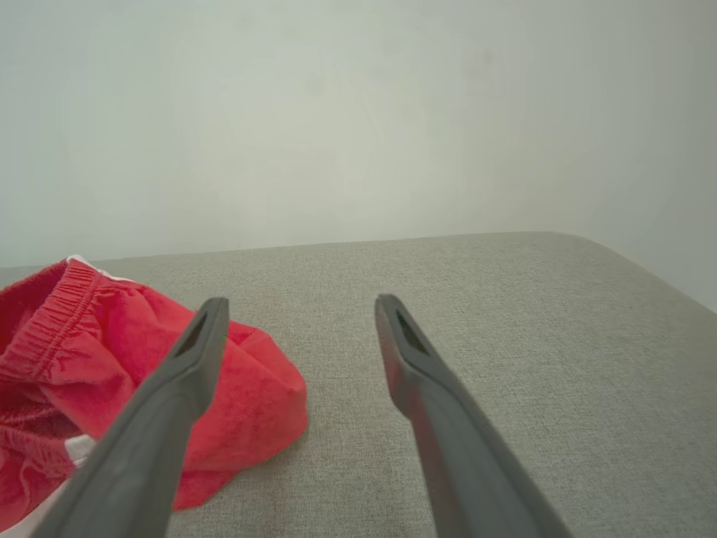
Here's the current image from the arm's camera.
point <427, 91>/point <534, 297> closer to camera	Point <534, 297>.
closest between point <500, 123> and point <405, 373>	Point <405, 373>.
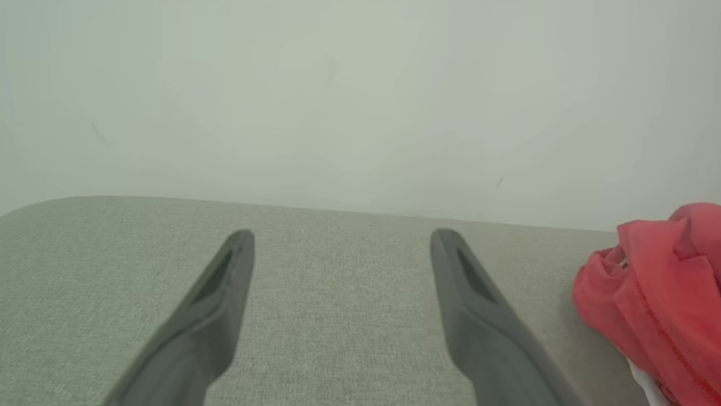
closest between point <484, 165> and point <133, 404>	Point <133, 404>.
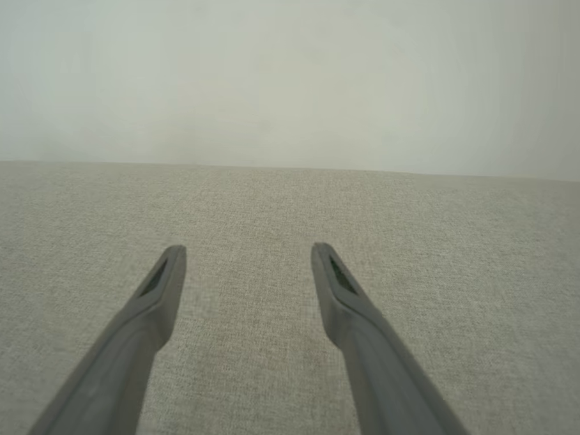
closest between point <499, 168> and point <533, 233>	Point <533, 233>.
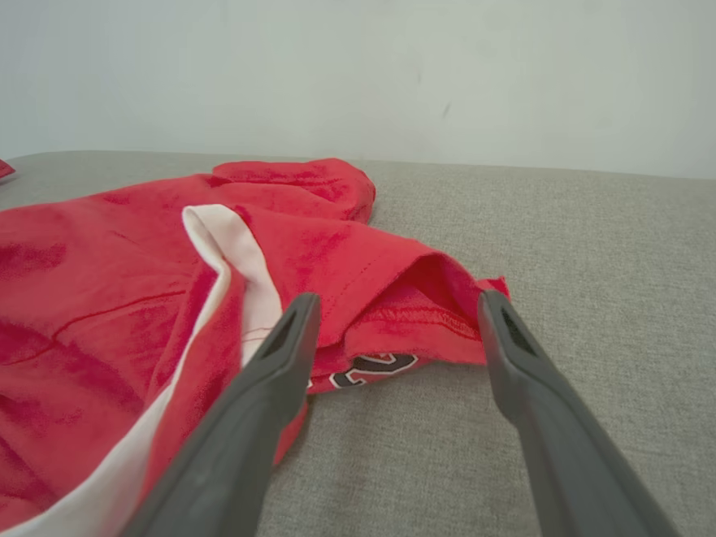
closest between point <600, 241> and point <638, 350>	Point <638, 350>.
